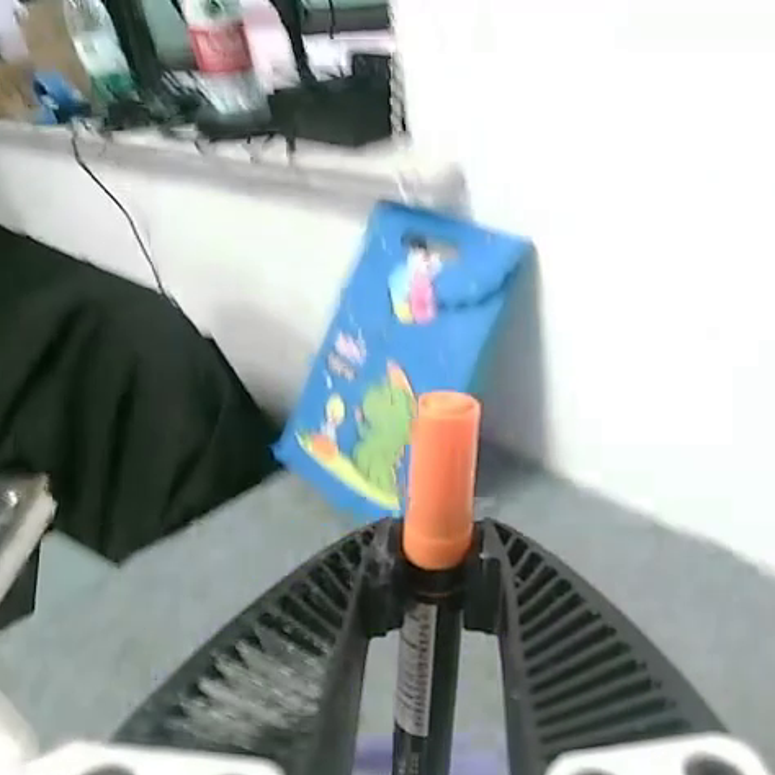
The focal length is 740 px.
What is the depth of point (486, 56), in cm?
56.1
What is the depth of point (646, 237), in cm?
51.8
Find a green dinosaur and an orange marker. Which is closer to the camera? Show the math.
Green dinosaur: at (389, 404), depth ≈ 63.6 cm
Orange marker: at (440, 510), depth ≈ 11.7 cm
Compare the depths: 11.7 < 63.6
Closer to the camera: orange marker
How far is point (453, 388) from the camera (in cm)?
59.8
